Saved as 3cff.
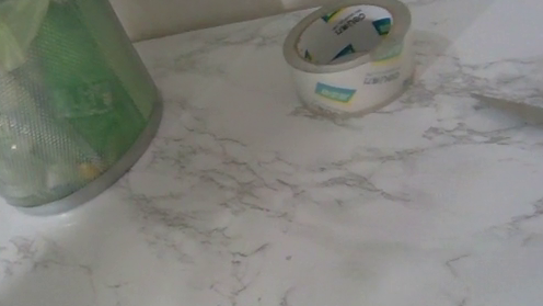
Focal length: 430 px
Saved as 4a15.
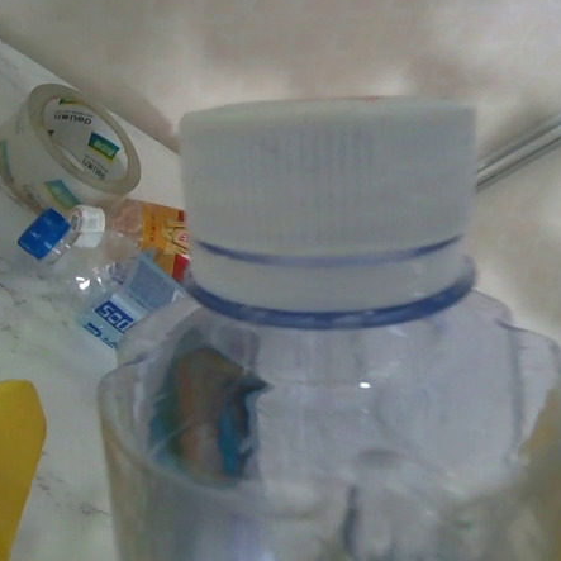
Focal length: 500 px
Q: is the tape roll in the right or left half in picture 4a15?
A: left
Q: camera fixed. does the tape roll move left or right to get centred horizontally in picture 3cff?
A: left
